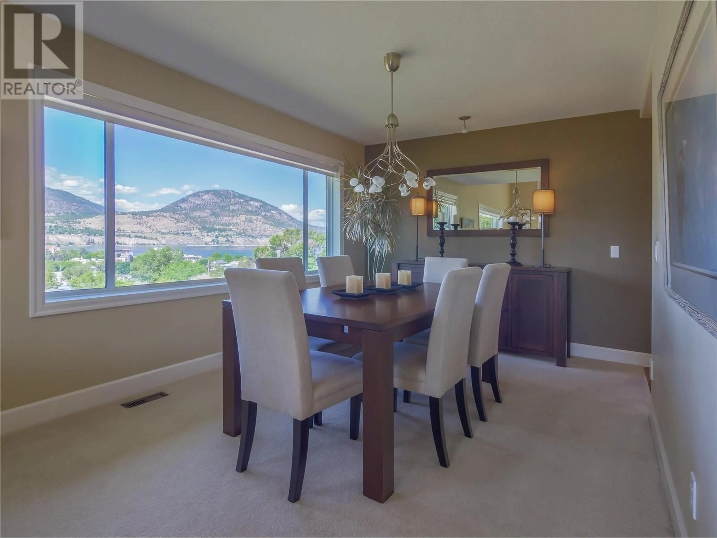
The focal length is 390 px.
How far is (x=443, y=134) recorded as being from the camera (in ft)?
15.0

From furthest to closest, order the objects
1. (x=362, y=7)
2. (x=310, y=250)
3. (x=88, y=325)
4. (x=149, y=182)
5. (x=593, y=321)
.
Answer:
(x=310, y=250) → (x=593, y=321) → (x=149, y=182) → (x=88, y=325) → (x=362, y=7)

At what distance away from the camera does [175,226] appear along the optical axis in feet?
10.7

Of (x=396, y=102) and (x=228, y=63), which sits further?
(x=396, y=102)

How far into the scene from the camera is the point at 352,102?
11.7ft

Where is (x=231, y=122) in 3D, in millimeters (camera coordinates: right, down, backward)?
(-1119, -1291, -3414)

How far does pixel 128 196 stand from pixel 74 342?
1.10 metres

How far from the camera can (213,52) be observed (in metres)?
2.64

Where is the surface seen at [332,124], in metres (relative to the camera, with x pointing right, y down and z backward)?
(-0.29, -1.60, -4.27)

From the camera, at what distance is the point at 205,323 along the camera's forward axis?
3363 millimetres

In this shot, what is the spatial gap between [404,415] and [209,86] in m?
2.99

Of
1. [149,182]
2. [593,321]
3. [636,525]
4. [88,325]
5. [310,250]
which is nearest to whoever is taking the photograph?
[636,525]

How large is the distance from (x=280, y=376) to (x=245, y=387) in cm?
28

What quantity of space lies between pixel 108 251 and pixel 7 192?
2.27 feet

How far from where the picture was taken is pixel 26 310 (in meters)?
2.29

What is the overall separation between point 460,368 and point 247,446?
3.78ft

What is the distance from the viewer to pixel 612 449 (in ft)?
6.84

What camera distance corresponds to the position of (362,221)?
4.61 metres

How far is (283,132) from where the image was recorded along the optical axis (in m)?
3.95

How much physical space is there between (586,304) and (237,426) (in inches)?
136

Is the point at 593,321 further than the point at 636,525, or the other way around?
the point at 593,321

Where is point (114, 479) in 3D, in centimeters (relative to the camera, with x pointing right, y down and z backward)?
(-113, 98, -180)

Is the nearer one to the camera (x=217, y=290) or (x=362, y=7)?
(x=362, y=7)
